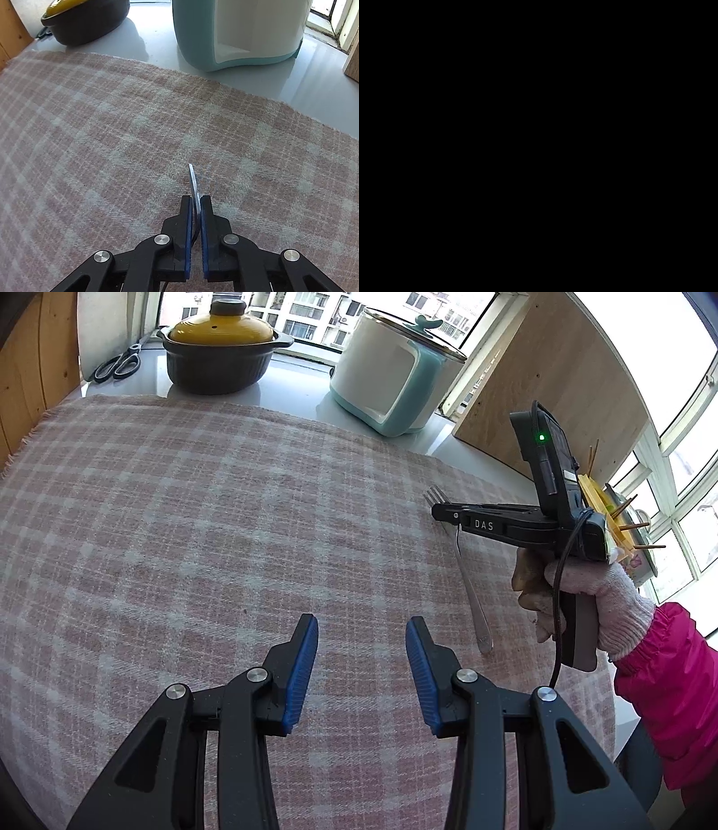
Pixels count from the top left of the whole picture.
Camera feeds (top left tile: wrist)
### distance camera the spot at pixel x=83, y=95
Somewhere near 19.9 centimeters.

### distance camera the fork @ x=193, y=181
Somewhere near 13.5 centimeters.

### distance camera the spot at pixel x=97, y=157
Somewhere near 15.8 centimeters.

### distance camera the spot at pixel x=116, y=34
Somewhere near 26.6 centimeters.

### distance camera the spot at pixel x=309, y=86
Somewhere near 17.5 centimeters.

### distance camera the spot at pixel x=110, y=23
Somewhere near 25.9 centimeters.

